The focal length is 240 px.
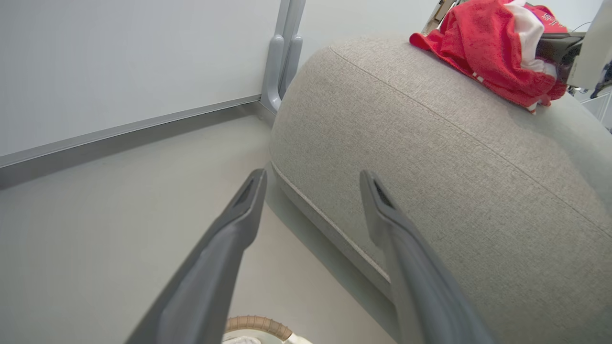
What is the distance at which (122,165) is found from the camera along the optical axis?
44.0cm

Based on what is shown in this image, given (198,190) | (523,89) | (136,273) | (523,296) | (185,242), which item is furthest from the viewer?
(198,190)

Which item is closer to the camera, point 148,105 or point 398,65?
point 398,65

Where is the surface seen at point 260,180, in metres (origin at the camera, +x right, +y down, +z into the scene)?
(-0.019, 0.007, 0.095)

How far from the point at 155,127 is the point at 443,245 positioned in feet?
1.955

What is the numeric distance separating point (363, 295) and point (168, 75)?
20.99 inches

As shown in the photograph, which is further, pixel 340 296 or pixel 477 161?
pixel 340 296

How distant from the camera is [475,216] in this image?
8.98 inches

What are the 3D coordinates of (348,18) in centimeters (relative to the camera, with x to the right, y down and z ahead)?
(12.5, -43.6, 69.1)

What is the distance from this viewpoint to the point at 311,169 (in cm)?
34.5

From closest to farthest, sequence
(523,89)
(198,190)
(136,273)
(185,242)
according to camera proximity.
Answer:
(523,89) → (136,273) → (185,242) → (198,190)

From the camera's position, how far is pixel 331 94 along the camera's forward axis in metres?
0.296

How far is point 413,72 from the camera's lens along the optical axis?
27.7cm

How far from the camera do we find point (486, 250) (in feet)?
0.748

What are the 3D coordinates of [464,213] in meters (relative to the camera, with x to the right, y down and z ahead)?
(0.159, 0.050, 0.232)

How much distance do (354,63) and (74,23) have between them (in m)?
0.363

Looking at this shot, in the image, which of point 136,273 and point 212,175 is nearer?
point 136,273

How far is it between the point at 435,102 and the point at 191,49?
0.413 meters

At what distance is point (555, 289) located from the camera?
20.4 cm

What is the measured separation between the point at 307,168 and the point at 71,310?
36.0cm

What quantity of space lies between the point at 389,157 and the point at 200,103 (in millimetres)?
428

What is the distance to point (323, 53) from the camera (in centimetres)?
31.8

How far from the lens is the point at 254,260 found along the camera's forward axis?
0.397m
